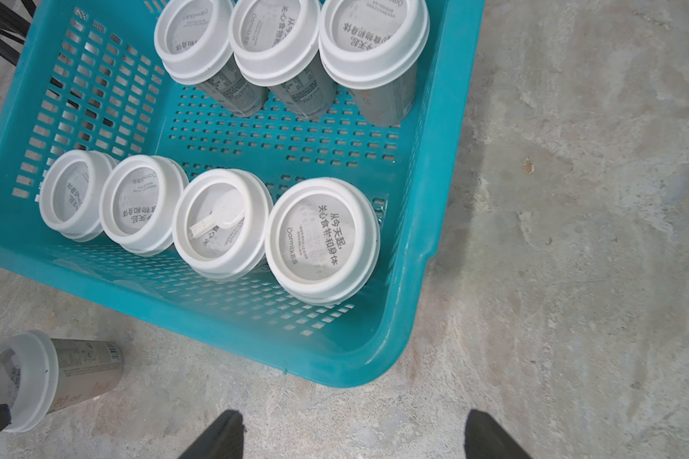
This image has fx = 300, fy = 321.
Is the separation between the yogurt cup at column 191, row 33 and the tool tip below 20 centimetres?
no
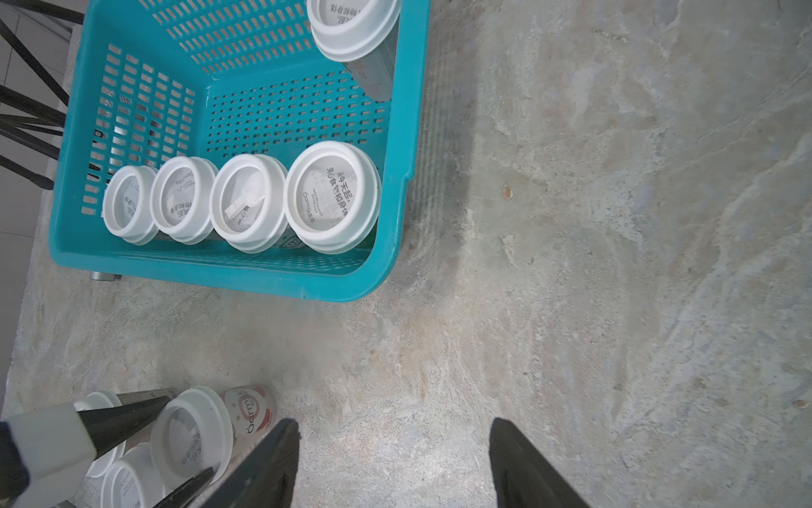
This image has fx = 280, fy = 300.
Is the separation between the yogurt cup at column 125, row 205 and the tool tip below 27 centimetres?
no
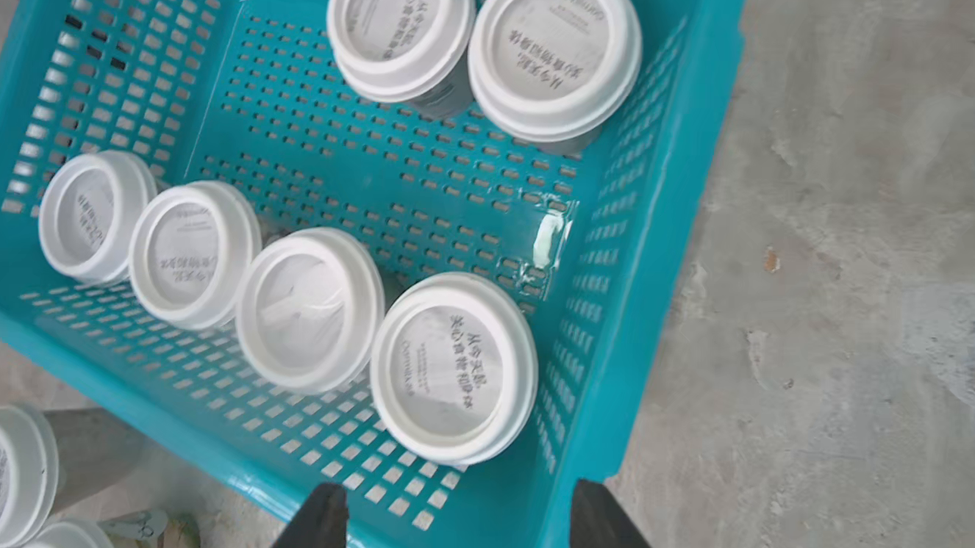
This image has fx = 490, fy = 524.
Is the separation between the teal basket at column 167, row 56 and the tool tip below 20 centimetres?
no
